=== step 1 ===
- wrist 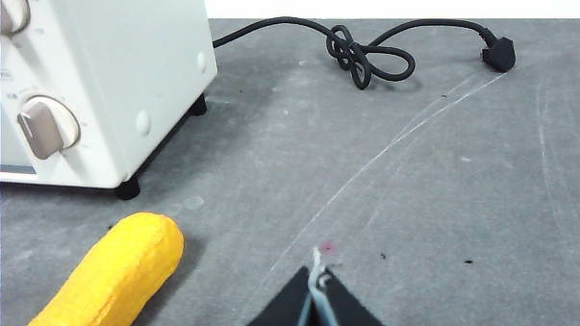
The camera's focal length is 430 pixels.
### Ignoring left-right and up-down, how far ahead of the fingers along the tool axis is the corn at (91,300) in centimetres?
6.9 cm

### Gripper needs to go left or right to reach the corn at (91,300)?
Left

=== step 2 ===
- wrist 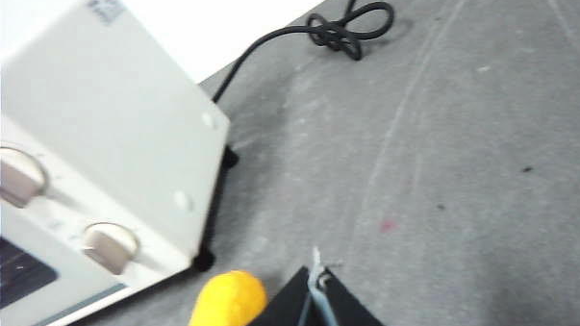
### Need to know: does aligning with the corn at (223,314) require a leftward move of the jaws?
Yes

